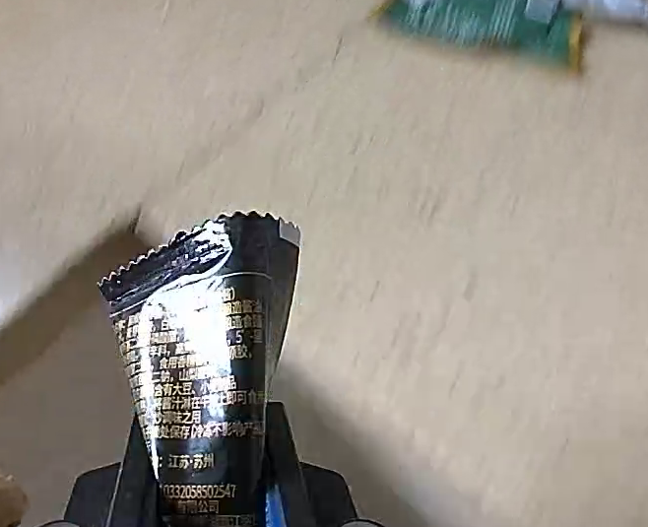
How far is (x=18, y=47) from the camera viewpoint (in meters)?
0.359

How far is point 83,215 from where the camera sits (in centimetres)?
25.8

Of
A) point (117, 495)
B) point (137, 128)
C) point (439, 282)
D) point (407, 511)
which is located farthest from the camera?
point (137, 128)

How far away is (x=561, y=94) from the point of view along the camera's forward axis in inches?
10.65

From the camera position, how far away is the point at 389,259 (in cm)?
22.5

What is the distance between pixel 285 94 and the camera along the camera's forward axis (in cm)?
29.0

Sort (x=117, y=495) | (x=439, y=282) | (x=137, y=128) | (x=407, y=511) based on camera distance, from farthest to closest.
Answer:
1. (x=137, y=128)
2. (x=439, y=282)
3. (x=407, y=511)
4. (x=117, y=495)

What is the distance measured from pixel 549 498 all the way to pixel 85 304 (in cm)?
20.6

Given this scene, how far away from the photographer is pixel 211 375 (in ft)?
0.309

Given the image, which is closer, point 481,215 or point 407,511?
point 407,511

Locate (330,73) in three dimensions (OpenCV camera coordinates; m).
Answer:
(0.005, -0.094, 0.293)

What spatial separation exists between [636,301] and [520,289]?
0.152 ft

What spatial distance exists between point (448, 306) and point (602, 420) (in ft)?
0.220

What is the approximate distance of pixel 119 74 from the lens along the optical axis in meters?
0.318

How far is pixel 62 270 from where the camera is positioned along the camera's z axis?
0.797 feet

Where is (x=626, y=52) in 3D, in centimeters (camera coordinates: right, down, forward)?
(16.9, -11.1, 28.8)

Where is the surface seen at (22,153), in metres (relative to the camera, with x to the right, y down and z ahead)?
(-0.157, -0.060, 0.290)

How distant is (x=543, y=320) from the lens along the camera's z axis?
20.4 cm

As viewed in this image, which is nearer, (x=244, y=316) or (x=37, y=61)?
(x=244, y=316)

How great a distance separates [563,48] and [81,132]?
25.6 cm

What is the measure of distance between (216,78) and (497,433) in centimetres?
22.2

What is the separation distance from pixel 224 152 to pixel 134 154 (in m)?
0.046

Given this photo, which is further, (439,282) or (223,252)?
(439,282)
